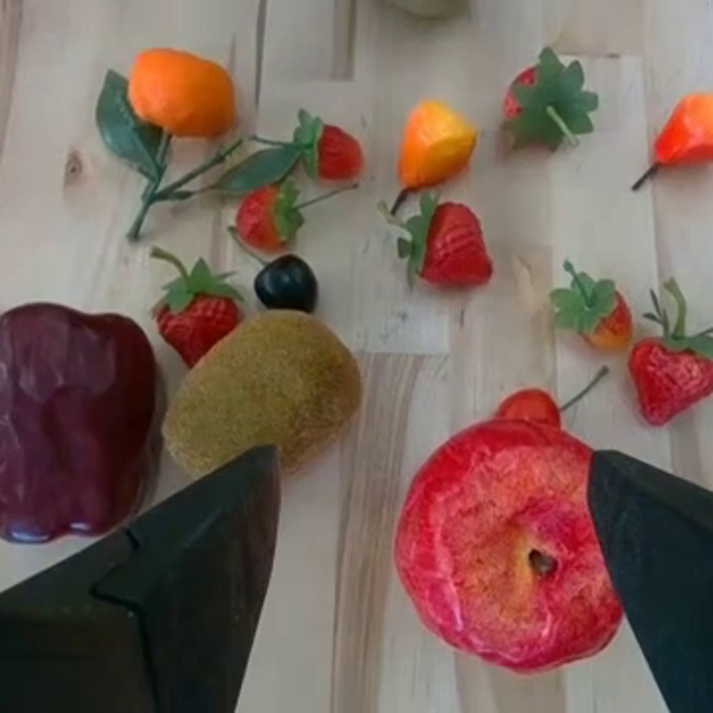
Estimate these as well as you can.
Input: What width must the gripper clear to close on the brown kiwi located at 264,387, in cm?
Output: Maybe 6.8 cm.
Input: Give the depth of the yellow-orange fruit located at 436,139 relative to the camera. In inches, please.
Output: The camera is 10.1 in from the yellow-orange fruit located at 436,139.
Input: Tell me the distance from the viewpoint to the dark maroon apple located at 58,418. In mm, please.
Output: The camera is 208 mm from the dark maroon apple located at 58,418.
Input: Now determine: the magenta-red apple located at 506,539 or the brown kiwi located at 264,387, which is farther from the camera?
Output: The brown kiwi, I'd say.
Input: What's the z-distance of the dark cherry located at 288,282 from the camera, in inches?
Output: 10.0 in.
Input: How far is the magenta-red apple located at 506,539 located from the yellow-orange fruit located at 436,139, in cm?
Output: 15.8 cm
